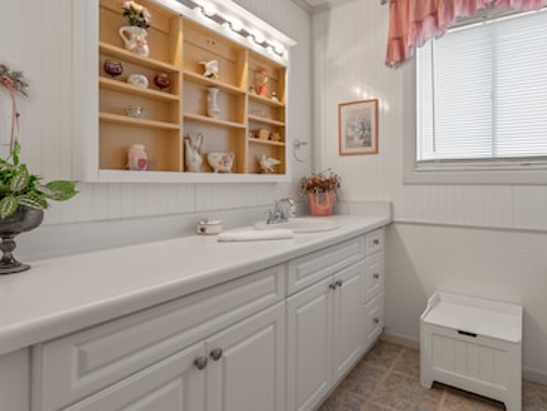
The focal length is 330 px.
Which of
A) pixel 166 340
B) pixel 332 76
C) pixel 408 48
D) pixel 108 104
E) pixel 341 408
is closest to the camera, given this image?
pixel 166 340

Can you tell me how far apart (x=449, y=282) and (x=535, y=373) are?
2.04 feet

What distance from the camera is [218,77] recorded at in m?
1.82

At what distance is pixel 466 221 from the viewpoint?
6.37 ft

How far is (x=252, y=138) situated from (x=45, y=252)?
1.18 metres

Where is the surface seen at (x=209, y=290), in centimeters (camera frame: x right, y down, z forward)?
(-18, 24, 105)

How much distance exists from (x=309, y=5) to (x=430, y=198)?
69.0 inches

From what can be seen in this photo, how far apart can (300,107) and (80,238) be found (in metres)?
1.67

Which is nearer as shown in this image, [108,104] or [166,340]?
[166,340]

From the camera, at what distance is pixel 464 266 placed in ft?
6.46

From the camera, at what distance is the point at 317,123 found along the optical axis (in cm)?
257

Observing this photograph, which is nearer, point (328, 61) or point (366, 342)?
point (366, 342)

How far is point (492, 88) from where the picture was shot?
1809 millimetres

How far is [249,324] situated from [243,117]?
3.96ft

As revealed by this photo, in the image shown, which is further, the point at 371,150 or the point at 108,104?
the point at 371,150

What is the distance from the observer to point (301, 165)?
98.5 inches

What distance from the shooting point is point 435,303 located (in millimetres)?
1996

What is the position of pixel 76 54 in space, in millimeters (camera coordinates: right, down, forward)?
(-717, -573, 1266)

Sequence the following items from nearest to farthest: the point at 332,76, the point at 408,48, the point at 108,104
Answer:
1. the point at 108,104
2. the point at 408,48
3. the point at 332,76

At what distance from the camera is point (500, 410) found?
158cm

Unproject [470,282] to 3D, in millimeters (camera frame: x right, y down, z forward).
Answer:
(1245, 472, 1956)

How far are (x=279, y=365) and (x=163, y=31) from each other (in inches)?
61.2

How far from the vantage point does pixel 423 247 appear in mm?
2126
